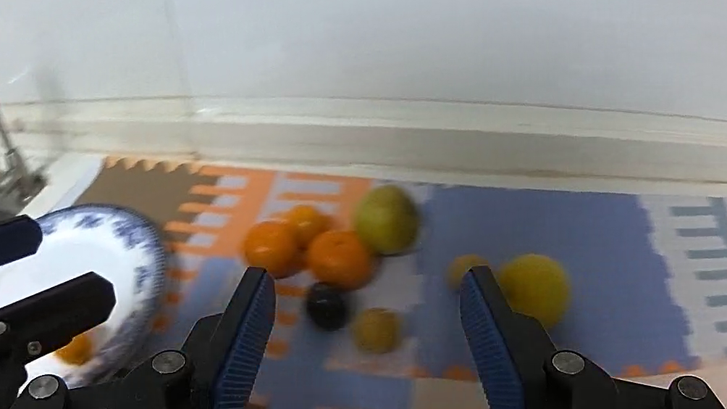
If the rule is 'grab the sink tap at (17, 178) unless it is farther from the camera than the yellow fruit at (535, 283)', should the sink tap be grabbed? No.
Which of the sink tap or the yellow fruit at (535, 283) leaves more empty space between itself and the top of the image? The yellow fruit.
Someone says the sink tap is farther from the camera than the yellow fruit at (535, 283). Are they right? Yes.
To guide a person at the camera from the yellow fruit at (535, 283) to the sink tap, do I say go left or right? Left.
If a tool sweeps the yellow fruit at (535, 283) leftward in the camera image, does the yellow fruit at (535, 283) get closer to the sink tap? Yes.
